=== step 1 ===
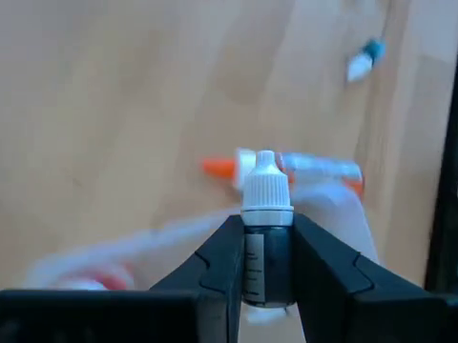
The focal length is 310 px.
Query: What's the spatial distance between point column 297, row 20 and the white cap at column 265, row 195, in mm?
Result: 246mm.
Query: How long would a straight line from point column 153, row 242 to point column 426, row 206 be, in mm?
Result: 243mm.
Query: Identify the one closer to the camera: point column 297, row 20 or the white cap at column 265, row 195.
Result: The white cap at column 265, row 195.
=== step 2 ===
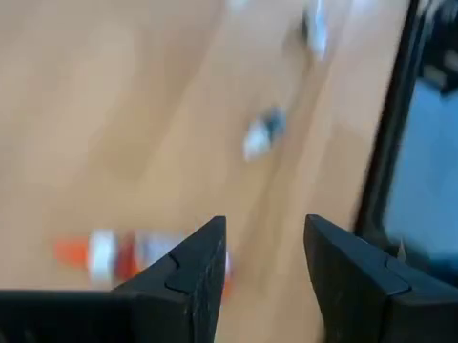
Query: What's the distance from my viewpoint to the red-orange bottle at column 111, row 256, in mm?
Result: 202mm.
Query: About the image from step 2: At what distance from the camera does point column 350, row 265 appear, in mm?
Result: 70mm.
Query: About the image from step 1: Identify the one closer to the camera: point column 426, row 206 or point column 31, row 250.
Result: Point column 31, row 250.
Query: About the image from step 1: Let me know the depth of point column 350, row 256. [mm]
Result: 72mm.
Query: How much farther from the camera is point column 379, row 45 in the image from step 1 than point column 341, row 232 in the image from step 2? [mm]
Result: 195mm.
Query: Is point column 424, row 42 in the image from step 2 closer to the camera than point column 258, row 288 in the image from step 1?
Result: No.
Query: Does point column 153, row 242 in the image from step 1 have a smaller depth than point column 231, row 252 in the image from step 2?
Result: Yes.
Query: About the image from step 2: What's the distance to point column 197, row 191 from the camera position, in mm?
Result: 255mm.
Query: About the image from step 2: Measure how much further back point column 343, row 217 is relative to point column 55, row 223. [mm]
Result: 63mm.
